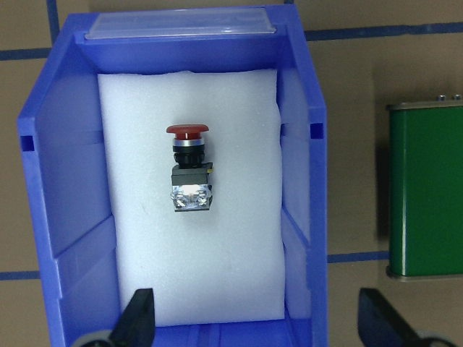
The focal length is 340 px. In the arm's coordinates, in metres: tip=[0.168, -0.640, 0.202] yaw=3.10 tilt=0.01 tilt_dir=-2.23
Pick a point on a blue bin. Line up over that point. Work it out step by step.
Blue bin: pixel (60, 128)
Going straight down, the gripper lands at: (245, 214)
Gap right in the picture ≈ -0.140 m
Gap up in the picture ≈ 0.085 m
Picture right, in the arm's axes = (cos(yaw), sin(yaw)) = (cos(3.10), sin(3.10)) = (-0.999, 0.042)
Picture up, in the arm's axes = (-sin(yaw), cos(yaw)) = (-0.042, -0.999)
Move = gap right × picture right + gap up × picture up = -0.140 × (-0.999, 0.042) + 0.085 × (-0.042, -0.999) = (0.136, -0.091) m
Goal = tip + move = (0.168, -0.640) + (0.136, -0.091) = (0.304, -0.731) m
Distance to move = √(0.136² + (-0.091)²) = 0.164 m
Lined up already (within 0.02 m)? 0.164 ≥ 0.02, so no
